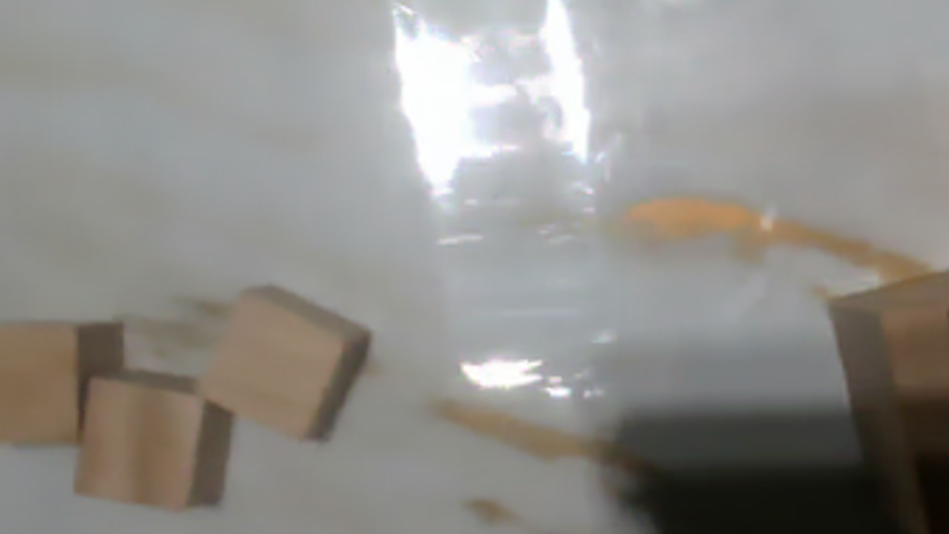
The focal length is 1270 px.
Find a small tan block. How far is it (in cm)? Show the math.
Pixel: (32, 361)
Edge pixels: (40, 324), (40, 442)
Size in pixels = 442 - 324 = 118 px
Real size: about 3.0 cm
Distance from the camera = focal length * real size / size in pixels = 1270 * 3.0 / 118 = 32.3 cm
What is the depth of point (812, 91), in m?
0.338
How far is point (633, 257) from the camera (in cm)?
34.2
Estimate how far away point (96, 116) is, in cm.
34.3
